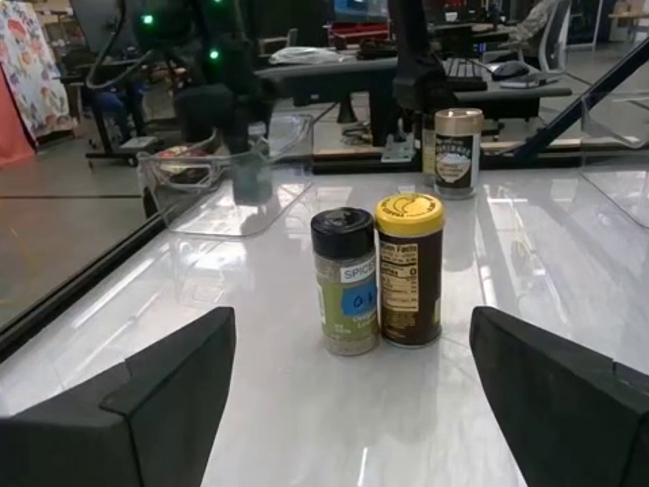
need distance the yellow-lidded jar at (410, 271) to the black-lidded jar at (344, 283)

4.7 centimeters

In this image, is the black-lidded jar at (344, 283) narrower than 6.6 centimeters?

yes

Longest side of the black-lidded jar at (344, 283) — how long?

11.2 centimeters

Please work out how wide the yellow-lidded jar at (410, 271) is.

4.4 centimeters

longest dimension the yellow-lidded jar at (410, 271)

11.5 centimeters

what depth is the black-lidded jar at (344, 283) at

30.7 centimeters

